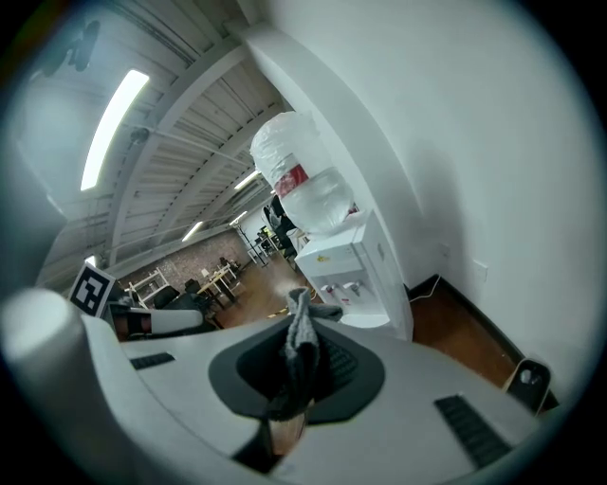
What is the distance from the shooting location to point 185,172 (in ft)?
7.09

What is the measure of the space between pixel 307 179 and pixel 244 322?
2439mm

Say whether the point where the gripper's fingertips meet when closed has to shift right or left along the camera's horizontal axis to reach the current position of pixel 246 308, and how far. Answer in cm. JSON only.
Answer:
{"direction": "left", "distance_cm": 108.1}

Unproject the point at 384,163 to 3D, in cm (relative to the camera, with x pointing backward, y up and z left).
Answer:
(-68.4, 44.5, -45.6)

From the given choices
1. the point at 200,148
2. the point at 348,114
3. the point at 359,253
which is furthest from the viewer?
the point at 200,148

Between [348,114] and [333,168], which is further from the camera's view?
[348,114]

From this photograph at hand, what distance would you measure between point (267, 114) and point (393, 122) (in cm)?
254.9

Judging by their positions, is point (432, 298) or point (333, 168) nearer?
point (333, 168)

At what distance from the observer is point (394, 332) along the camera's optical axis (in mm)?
546

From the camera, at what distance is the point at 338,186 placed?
0.45 m

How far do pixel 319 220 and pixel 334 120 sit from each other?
0.62 m

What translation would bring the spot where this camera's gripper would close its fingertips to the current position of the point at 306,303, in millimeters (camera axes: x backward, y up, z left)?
(-2, 4, -10)

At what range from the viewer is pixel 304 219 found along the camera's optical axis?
50.4 centimetres

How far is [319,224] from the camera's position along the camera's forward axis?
1.642 feet

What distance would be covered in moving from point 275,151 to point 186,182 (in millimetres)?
3275

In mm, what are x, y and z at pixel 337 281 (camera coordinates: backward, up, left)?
(-556, -158, -135)

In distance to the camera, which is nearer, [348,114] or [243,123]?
[348,114]

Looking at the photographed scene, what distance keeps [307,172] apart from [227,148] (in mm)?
2777

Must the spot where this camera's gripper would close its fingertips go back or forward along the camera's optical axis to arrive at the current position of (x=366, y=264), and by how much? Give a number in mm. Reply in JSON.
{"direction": "forward", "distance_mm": 302}

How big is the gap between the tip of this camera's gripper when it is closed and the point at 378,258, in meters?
0.43

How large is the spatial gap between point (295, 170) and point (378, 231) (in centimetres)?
38.6

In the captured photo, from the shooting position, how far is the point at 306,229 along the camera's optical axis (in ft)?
1.79

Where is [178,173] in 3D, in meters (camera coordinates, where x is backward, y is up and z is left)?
(-2.043, 1.297, 2.347)

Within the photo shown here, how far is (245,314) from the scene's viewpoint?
2.30 metres

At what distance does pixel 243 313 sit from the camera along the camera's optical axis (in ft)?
7.82

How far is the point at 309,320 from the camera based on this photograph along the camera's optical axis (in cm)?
9.3

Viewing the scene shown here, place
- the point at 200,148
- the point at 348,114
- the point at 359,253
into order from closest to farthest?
1. the point at 359,253
2. the point at 348,114
3. the point at 200,148
